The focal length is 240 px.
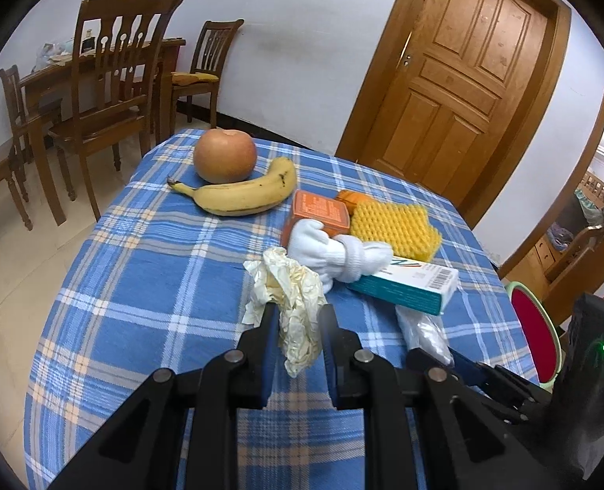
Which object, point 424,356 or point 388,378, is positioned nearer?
point 388,378

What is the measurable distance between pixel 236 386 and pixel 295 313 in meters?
0.050

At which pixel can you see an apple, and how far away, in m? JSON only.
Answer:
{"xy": [225, 156], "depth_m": 0.225}

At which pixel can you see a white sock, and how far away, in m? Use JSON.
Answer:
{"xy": [337, 252], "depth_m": 0.163}

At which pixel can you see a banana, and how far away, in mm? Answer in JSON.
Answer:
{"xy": [242, 192], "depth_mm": 215}

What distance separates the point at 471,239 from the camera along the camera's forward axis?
37.1 cm

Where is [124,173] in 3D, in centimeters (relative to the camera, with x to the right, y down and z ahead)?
(-101.2, -41.2, 105.8)

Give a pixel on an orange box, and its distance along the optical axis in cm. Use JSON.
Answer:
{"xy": [319, 213], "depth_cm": 19.8}

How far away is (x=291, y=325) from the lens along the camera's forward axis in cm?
11.0

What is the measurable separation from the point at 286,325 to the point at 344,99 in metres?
1.425

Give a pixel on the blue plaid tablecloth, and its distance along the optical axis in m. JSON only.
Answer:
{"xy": [148, 272], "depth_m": 0.161}

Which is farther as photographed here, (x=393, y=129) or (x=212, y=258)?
(x=393, y=129)

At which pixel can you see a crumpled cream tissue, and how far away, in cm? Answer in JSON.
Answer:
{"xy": [293, 299], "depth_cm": 11.3}

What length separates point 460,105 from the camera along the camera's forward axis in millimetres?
1041

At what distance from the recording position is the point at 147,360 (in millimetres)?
118

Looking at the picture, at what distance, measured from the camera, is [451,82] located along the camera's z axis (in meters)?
0.992

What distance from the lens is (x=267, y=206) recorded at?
0.768 ft

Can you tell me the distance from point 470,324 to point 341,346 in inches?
9.06

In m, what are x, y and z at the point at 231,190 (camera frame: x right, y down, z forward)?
(-0.065, -0.050, 0.212)

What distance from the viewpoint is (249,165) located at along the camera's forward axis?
0.821 feet

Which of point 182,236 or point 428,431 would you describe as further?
point 182,236

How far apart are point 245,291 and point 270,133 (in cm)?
161.0

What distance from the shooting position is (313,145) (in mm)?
1469
